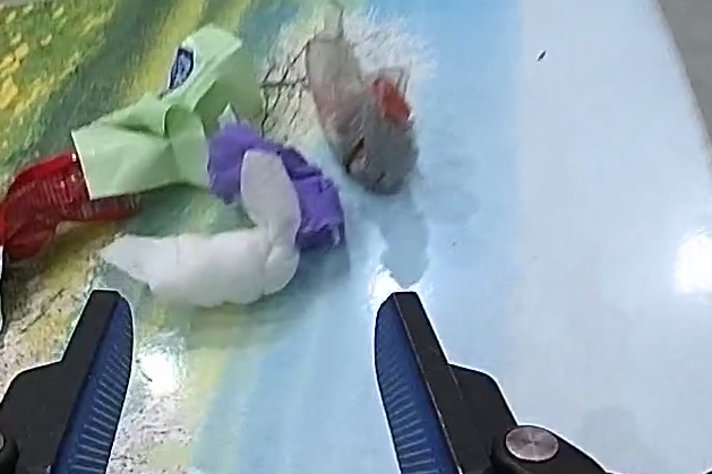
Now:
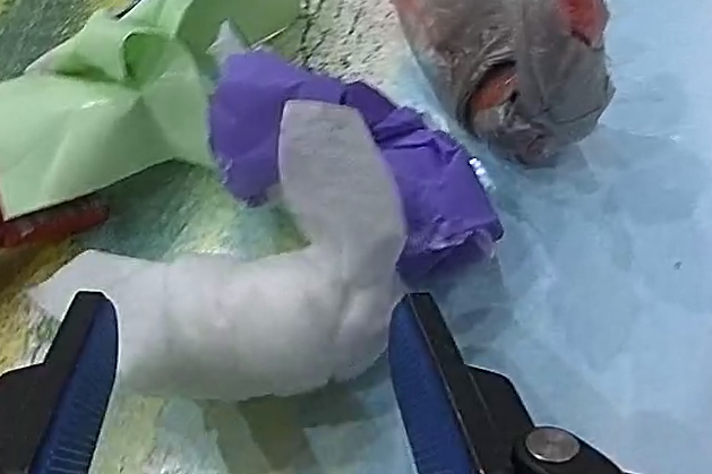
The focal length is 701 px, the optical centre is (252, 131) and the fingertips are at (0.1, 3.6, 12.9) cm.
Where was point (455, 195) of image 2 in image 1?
[324, 206]
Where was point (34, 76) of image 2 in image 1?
[102, 126]
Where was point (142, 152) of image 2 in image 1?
[167, 173]
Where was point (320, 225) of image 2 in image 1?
[259, 213]
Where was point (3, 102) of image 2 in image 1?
[87, 137]
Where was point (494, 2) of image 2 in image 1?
[362, 106]
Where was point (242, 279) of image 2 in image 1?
[215, 241]
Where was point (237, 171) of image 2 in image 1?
[219, 181]
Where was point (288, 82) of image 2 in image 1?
[251, 136]
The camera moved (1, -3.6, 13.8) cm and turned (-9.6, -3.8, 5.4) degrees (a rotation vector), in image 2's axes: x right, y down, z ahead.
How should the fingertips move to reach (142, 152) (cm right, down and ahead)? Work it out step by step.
In image 1: (167, 173)
Lens distortion: small
Without the rotation = (167, 173) rotated by (9.6, 3.8, -5.4) degrees = (212, 61)
Shift in y = 61 - 152 = -91 px
Pixels from centre = 61 - 131 = -70 px
Depth = (focal length * move down - pixels from centre * move ahead) / shift = (701 * (-3.6) - (-70) * 13.8) / (-91) = (-2523.6 - (-966)) / (-91) = -1557.6 / (-91) = 17.1 cm
Right of the camera = (x - centre x) * depth / focal length = (142 - 252) * 17.1 / 701 = -2.7 cm
Down from the camera = (y - centre y) * depth / focal length = (152 - 131) * 17.1 / 701 = 0.5 cm
Offset = (right, down, depth) - fingertips = (-2.7, 0.5, 17.1) - (0.1, 3.6, 12.9) = (-2.8, -3.1, 4.2) cm
Between the fingers? no
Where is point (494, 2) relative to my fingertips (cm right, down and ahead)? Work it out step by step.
In image 1: (362, 106)
Lens distortion: too large to triangulate
Estimated depth ~ 14.5 cm
Right of the camera ~ 5.3 cm
Down from the camera ~ -2.8 cm
Offset = (right, down, depth) - fingertips = (5.3, -2.8, 14.5) - (0.1, 3.6, 12.9) = (5.2, -6.4, 1.6) cm
Between the fingers? no
